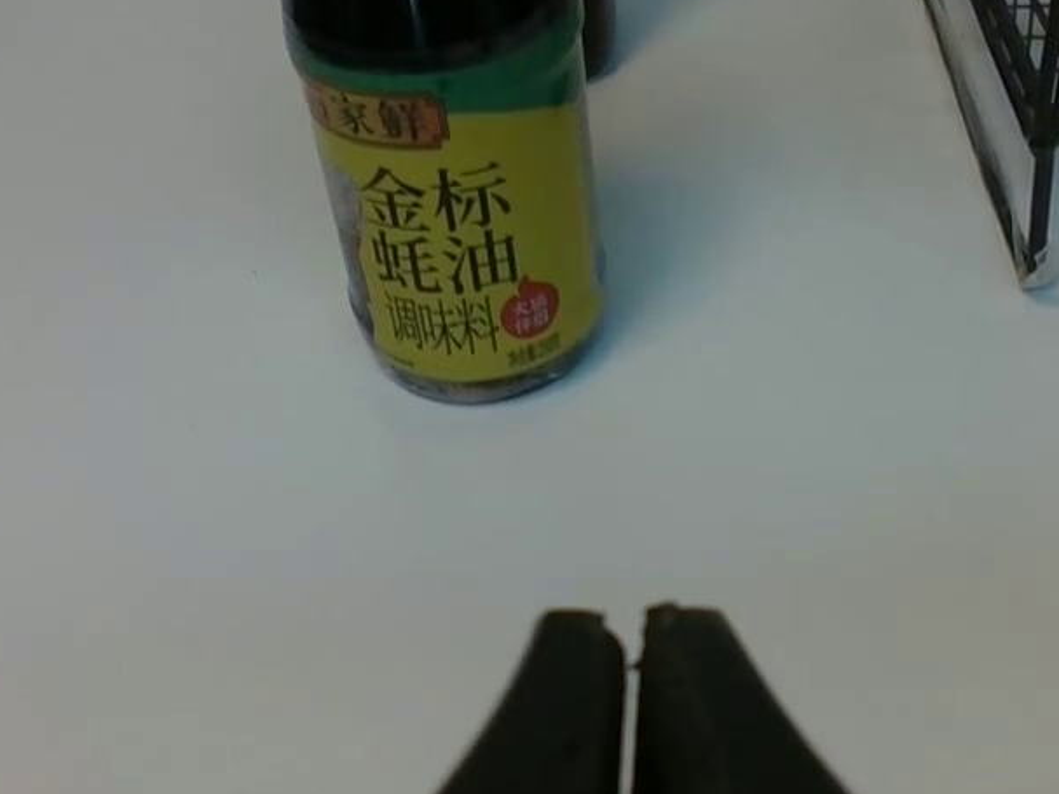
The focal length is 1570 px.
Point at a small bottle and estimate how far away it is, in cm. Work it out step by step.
Position in the image: (444, 86)
Endpoints: (288, 51), (579, 28)
Span in the image = sqrt((579 - 288)**2 + (51 - 28)**2) = 292 px
Physical span ~ 5.4 cm
Depth = focal length * physical span / span in the image = 1570 * 5.4 / 292 = 29.0 cm
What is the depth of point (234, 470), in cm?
32.9
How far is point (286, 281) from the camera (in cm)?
37.3
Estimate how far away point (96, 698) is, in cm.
28.8
